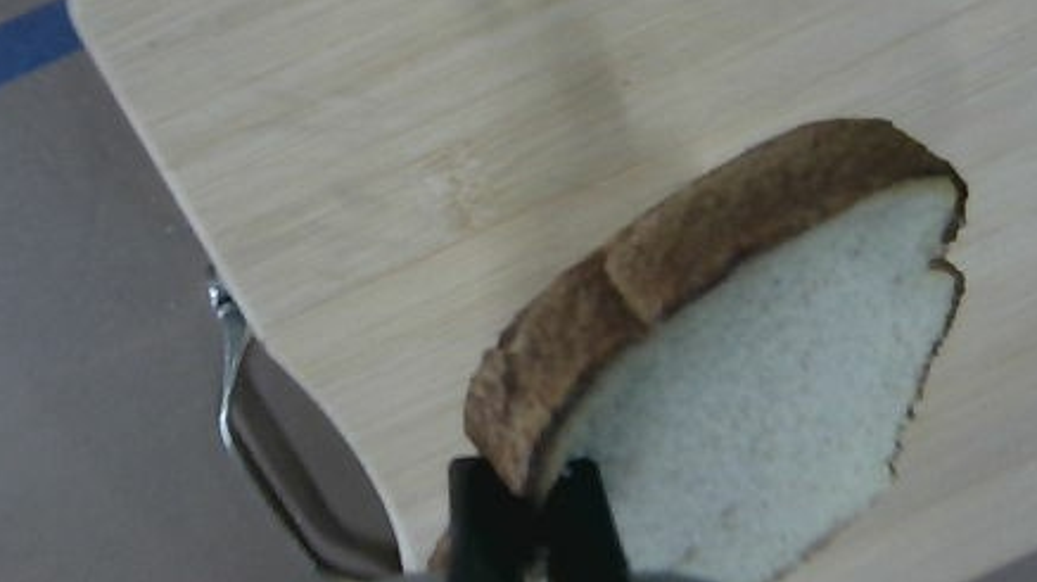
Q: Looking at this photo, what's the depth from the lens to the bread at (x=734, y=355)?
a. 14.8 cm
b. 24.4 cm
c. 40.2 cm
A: a
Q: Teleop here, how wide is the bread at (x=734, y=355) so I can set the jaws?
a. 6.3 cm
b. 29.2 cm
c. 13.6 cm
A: a
